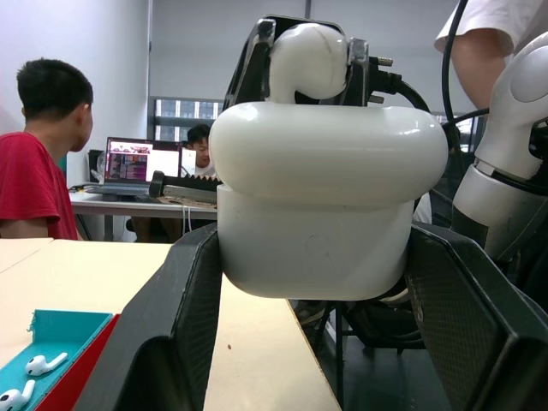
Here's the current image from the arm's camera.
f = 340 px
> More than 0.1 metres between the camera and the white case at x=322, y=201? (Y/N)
N
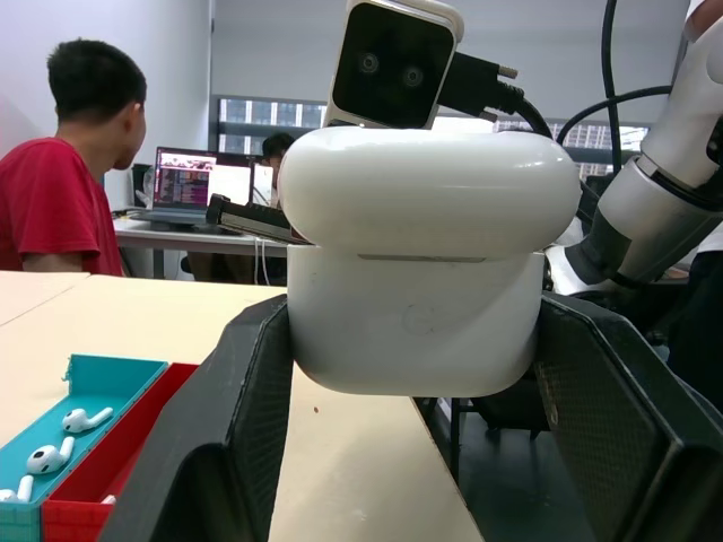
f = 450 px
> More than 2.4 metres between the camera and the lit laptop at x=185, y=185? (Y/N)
N
